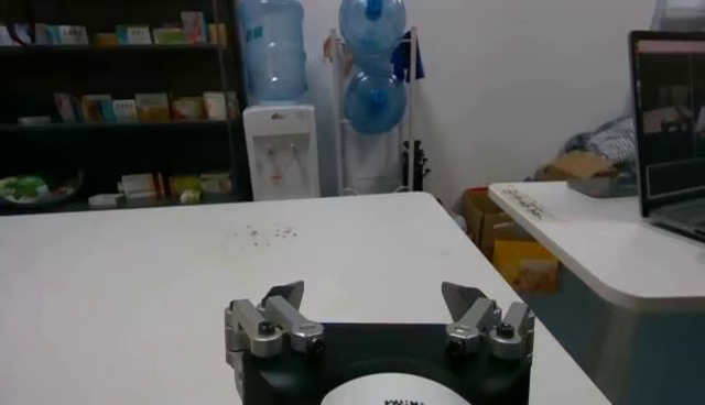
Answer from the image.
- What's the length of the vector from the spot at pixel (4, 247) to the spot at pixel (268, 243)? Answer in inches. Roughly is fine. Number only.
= 17
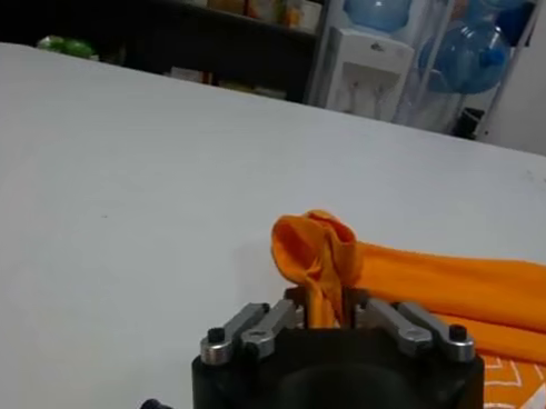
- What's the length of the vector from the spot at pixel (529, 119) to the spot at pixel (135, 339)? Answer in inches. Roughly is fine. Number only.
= 92
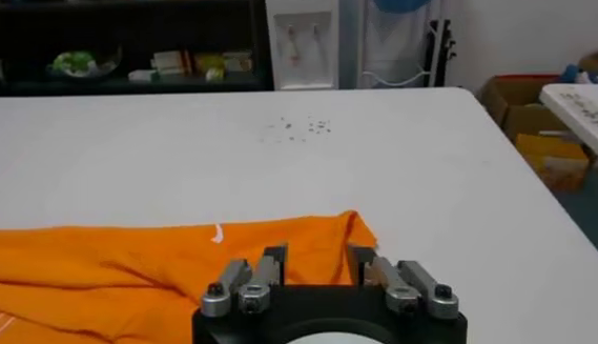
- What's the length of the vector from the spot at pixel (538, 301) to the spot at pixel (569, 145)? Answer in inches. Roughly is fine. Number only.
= 62
